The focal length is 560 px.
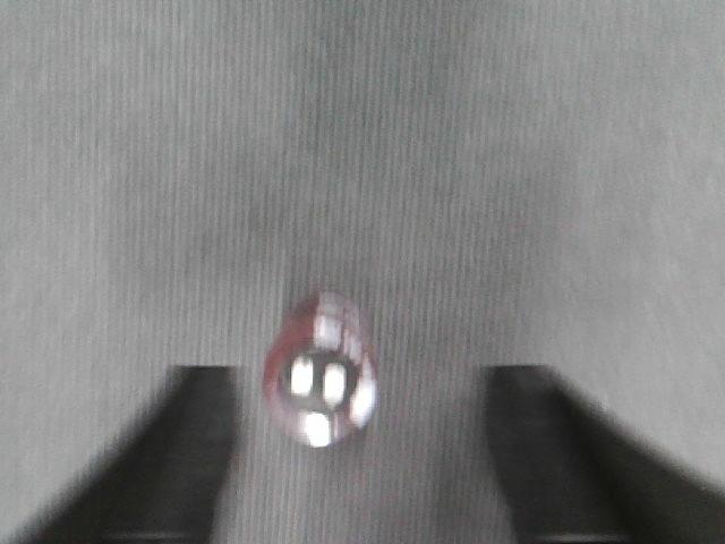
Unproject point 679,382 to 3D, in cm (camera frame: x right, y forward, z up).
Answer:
(9.6, 17.5, -3.9)

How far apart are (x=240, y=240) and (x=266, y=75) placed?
48 mm

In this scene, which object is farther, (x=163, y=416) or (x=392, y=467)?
(x=392, y=467)

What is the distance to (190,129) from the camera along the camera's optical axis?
163mm

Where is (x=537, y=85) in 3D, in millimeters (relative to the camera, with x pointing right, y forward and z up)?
(51, 166, 49)

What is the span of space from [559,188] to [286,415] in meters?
0.101

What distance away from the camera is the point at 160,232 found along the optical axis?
16.5 centimetres

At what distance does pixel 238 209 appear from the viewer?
16.6cm

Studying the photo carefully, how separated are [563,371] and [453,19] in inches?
4.27

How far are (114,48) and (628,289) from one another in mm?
163

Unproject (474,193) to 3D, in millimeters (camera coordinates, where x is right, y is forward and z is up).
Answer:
(33, 168, 18)

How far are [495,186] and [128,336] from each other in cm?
11.6

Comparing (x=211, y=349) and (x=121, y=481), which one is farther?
(x=211, y=349)

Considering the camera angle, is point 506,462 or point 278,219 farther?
point 278,219

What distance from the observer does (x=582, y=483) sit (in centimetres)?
7.9

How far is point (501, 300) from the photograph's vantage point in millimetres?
172

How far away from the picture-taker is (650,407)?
17.6 cm

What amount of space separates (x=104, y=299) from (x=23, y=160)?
45 mm

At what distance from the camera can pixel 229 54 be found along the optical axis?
16.1 centimetres

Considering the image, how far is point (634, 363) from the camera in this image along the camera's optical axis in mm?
174

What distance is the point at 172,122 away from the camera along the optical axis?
16.2cm
